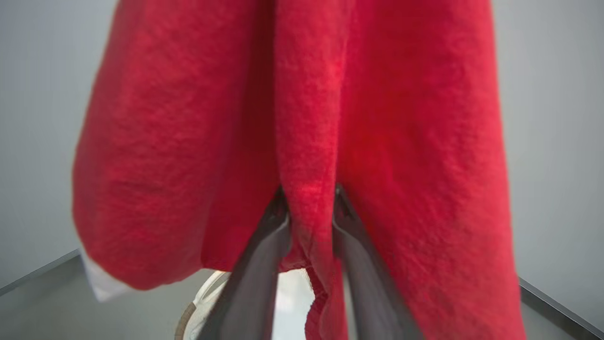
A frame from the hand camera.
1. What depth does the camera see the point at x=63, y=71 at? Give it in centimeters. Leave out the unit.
31.6
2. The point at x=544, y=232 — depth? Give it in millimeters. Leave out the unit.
420
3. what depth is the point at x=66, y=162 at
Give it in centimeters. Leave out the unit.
37.3
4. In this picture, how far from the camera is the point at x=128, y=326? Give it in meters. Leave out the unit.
0.413
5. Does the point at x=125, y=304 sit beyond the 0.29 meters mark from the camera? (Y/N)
Y.
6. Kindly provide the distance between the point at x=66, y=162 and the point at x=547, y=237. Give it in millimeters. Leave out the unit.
877
